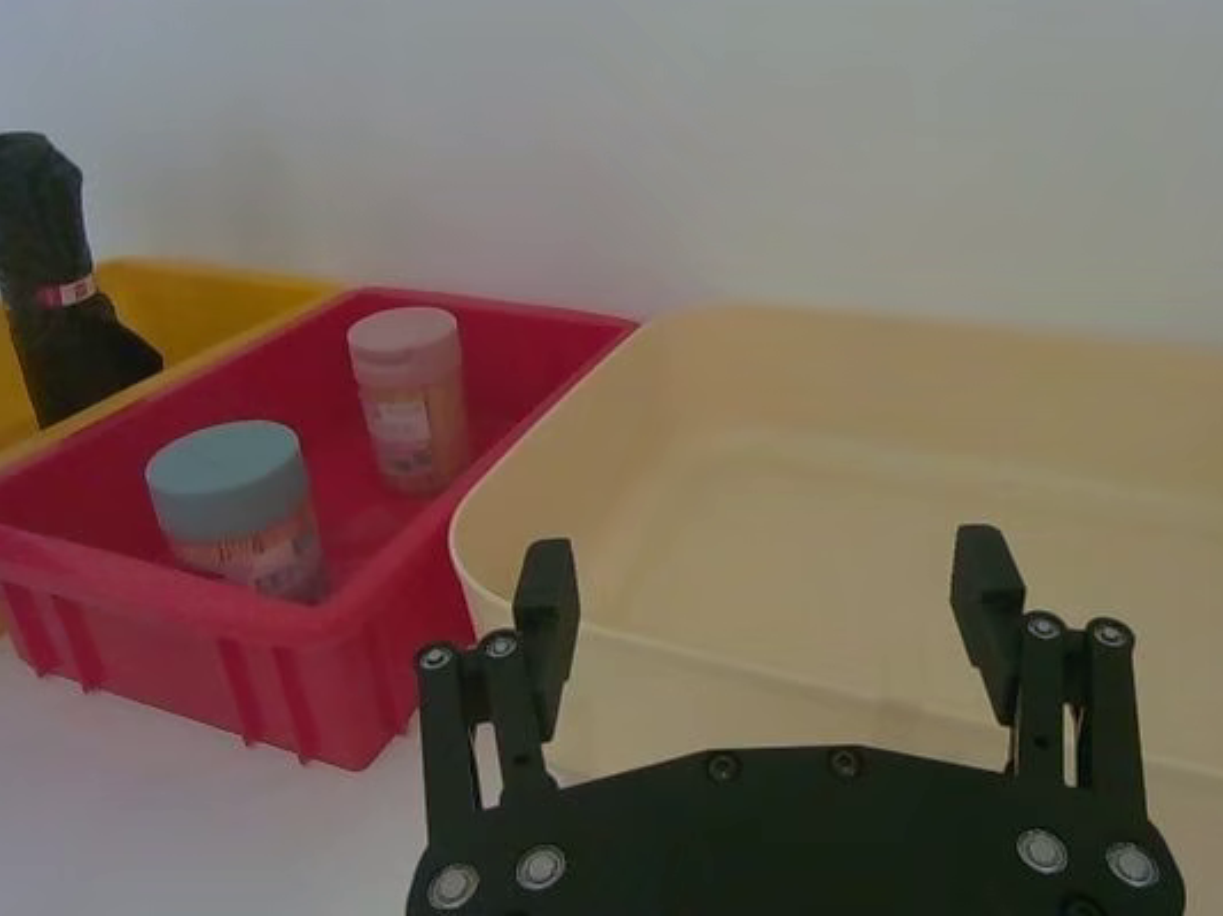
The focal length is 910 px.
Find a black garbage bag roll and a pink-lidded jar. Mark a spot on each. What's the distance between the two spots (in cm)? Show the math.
Black garbage bag roll: pixel (79, 354), depth: about 45.5 cm
Pink-lidded jar: pixel (400, 347), depth: about 40.5 cm
Gap across the image: about 18.4 cm
Depth gap = 45.5 - 40.5 = 5.0 cm
Total distance = sqrt(gap across the image^2 + depth gap^2) = sqrt(18.4^2 + 5.0^2) = 19.1 cm
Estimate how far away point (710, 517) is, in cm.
42.8
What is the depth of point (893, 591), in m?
0.385
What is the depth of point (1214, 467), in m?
0.423
